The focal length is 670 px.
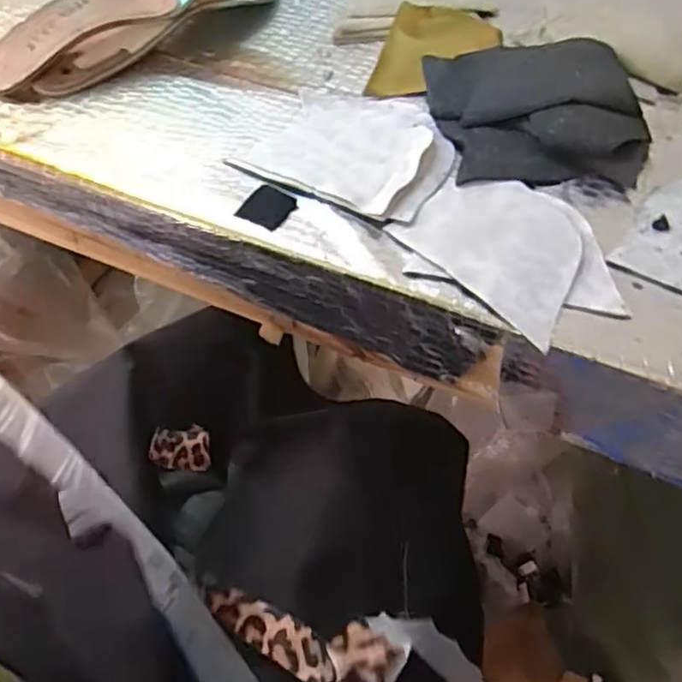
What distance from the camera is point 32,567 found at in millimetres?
388

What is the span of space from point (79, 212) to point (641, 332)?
36.5 cm

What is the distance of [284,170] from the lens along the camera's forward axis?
0.428 m

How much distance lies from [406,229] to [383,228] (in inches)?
0.54

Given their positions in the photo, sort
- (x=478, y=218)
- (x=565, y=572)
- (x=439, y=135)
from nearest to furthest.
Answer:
1. (x=478, y=218)
2. (x=439, y=135)
3. (x=565, y=572)

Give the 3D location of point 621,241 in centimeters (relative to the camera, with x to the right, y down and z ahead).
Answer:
(16.3, -5.8, 38.6)

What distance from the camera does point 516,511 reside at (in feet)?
3.440

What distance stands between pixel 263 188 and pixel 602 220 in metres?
0.208

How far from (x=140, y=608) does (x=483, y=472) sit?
55.4 cm

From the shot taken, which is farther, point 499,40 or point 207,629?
point 499,40

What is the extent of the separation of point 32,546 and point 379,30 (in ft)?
1.446

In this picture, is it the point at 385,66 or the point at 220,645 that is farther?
the point at 385,66

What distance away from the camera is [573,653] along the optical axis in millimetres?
928

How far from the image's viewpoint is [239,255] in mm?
417

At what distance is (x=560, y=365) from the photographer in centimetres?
35.8

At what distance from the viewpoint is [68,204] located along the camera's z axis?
0.459m

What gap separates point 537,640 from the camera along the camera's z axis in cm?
79.9

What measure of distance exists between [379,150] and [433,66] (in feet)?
0.341

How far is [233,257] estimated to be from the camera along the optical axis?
0.420 meters

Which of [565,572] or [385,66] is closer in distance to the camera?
[385,66]

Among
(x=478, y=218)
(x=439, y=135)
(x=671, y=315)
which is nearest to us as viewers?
(x=671, y=315)

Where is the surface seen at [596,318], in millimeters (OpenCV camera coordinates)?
(137, -12, 357)

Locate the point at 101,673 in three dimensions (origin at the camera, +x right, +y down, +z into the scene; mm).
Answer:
(-129, 179, 361)
